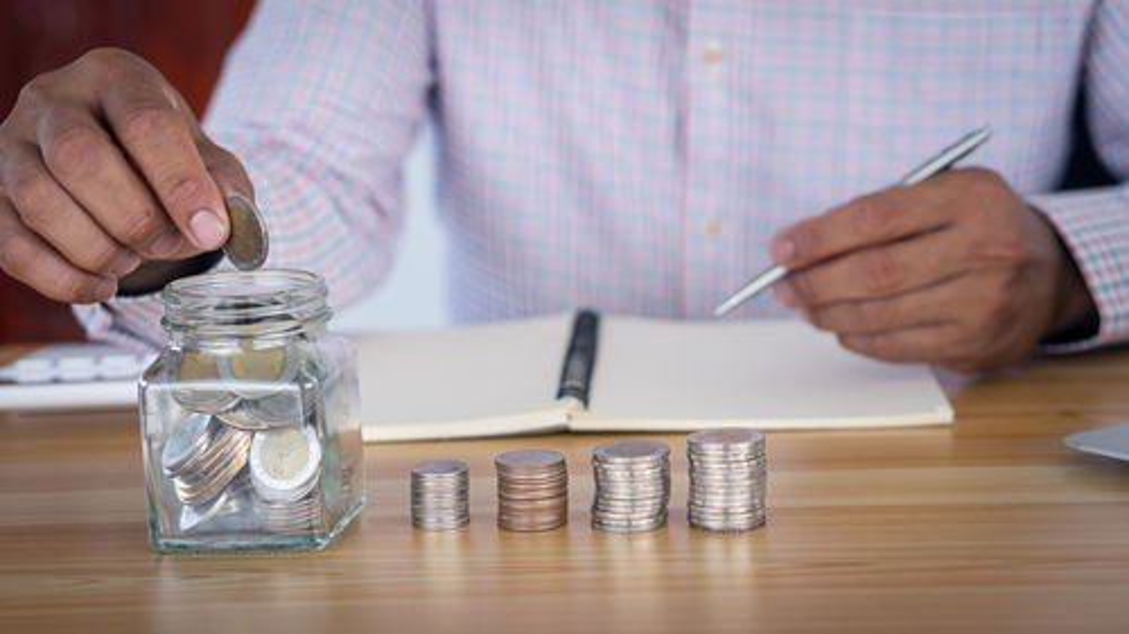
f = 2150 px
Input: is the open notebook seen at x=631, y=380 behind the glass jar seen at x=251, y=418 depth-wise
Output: yes
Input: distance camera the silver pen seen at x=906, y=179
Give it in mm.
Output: 908
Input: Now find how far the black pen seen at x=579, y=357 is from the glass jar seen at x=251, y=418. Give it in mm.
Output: 228
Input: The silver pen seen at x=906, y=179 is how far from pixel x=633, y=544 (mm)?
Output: 275
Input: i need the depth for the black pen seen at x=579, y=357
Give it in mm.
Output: 891
